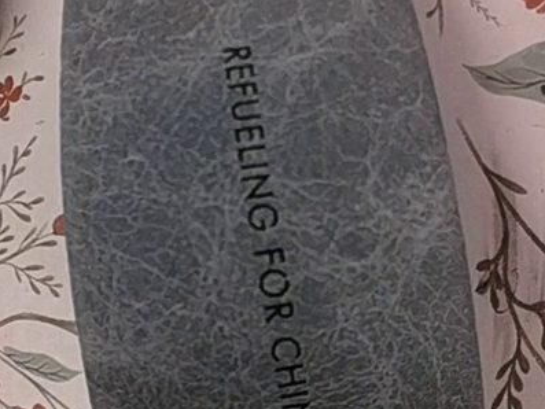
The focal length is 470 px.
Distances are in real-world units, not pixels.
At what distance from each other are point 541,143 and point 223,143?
0.09m

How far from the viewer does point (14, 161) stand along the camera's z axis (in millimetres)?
127

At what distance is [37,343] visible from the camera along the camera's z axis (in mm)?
126

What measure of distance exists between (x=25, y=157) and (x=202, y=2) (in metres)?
0.08

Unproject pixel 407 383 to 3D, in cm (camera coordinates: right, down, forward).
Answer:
(2.1, 2.8, 6.7)

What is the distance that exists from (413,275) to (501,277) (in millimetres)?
55

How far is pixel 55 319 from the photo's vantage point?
0.12 m

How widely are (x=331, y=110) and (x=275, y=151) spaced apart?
0.44 inches

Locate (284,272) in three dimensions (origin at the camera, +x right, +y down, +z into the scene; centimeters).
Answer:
(0.2, 1.0, 7.0)

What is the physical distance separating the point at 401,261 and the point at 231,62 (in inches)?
1.64

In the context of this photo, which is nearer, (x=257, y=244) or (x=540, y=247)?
(x=257, y=244)

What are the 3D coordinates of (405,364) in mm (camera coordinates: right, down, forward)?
(20, 25, 68)

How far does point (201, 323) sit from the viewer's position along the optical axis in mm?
69

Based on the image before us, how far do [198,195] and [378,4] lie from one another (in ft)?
0.15

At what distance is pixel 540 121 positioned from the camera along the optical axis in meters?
0.11

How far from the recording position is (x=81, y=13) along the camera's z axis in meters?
0.08

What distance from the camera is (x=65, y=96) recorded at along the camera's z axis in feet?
0.24

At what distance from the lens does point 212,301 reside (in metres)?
0.07

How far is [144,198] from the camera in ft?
0.23

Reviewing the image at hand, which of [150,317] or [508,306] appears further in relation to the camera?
[508,306]

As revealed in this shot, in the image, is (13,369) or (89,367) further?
(13,369)
